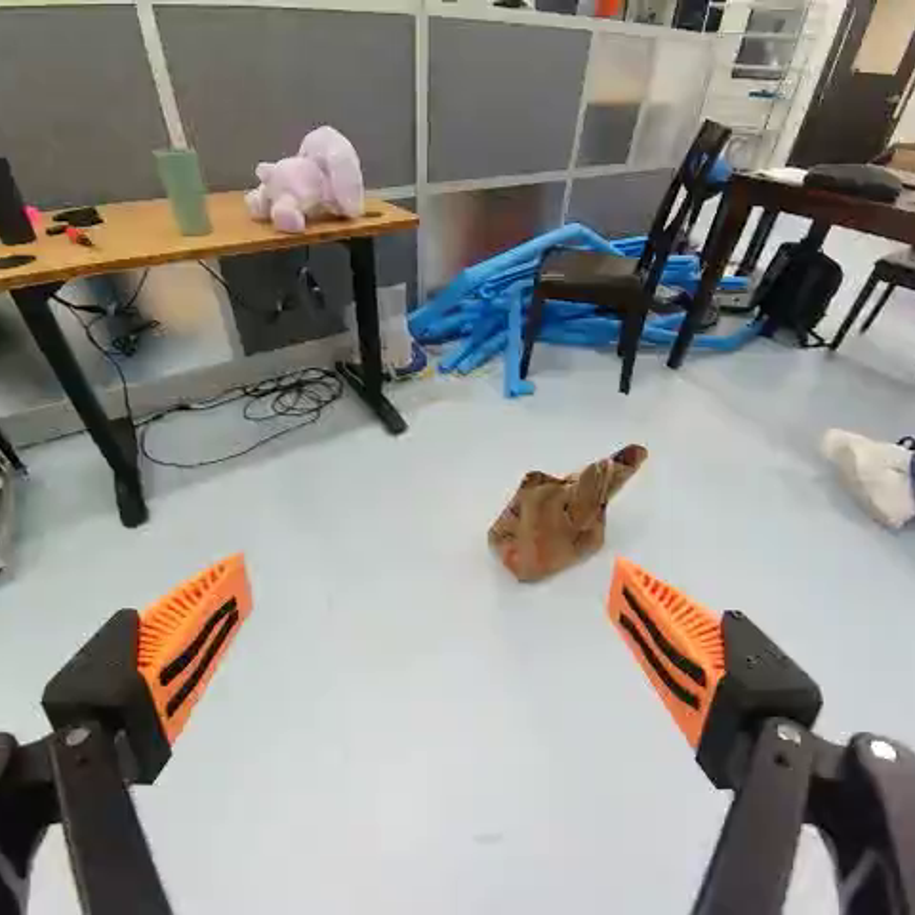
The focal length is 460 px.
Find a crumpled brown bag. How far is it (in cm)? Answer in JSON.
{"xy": [561, 515], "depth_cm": 110.8}
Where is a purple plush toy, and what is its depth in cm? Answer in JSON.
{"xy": [309, 182], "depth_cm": 111.4}
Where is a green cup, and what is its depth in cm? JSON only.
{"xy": [180, 189], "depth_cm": 102.8}
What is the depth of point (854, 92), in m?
5.238
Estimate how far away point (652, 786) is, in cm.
86.1
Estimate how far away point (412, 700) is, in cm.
97.6
